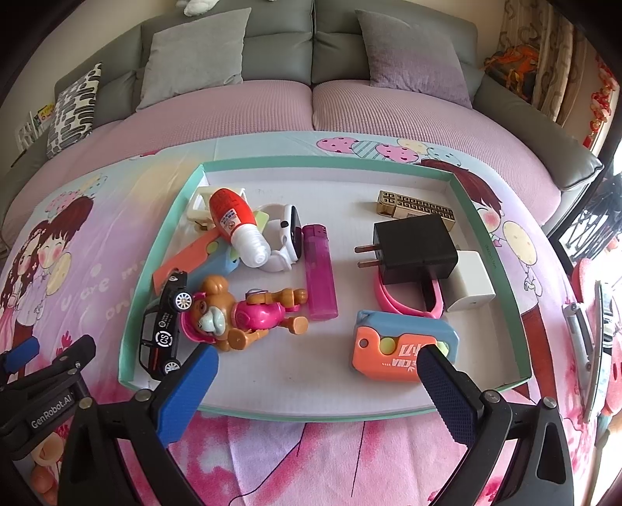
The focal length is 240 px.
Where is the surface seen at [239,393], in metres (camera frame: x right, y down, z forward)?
(-0.049, 0.077, 0.136)

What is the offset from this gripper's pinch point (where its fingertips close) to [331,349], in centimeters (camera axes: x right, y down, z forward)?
(0.9, 1.3, 2.4)

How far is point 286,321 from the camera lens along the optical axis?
137mm

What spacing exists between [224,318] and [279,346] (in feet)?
0.144

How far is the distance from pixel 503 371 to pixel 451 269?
0.333 feet

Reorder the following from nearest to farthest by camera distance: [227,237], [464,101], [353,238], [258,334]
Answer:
[258,334] < [227,237] < [353,238] < [464,101]

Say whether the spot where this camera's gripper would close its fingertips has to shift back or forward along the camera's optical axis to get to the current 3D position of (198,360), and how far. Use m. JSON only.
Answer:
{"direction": "back", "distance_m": 0.041}

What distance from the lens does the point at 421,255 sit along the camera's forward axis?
140 mm

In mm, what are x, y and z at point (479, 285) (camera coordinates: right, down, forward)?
(124, 8, 151)

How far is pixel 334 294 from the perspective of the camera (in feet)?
0.550

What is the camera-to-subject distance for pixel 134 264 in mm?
190

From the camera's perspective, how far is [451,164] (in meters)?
0.290

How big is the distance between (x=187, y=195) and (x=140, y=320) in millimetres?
132

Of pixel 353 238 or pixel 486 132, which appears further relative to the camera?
pixel 486 132

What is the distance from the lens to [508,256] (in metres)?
0.195

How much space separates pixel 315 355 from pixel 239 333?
2.32 inches

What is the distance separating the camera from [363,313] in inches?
5.60

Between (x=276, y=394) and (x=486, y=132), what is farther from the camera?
(x=486, y=132)

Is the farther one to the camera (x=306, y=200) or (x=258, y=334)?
(x=306, y=200)

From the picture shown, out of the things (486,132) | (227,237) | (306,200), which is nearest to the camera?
(227,237)

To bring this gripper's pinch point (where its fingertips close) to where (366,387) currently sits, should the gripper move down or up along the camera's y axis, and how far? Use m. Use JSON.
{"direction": "down", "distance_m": 0.036}

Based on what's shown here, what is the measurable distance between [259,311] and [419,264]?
0.328 ft

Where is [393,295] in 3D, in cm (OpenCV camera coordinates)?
(5.9, 1.6, 17.5)

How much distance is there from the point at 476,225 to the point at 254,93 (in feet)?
2.034

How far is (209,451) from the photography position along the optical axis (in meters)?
0.111

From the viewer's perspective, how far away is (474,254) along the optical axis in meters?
0.167

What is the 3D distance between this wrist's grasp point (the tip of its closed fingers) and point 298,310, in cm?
4.1
